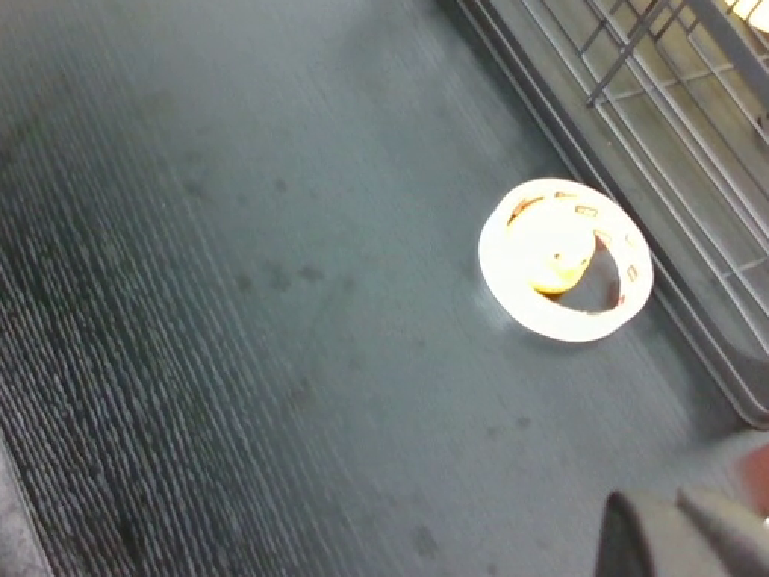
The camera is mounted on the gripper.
<question>Please work out how wide the tape roll at (557, 321) is. Round it.</question>
<answer>approx. 9 centimetres</answer>
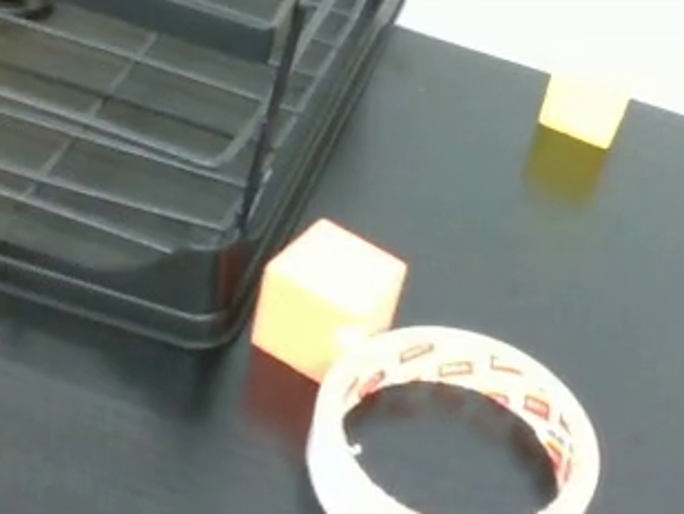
<question>Please work out how wide the yellow cube at (328, 291) is. Round it.</question>
<answer>approx. 4 centimetres</answer>
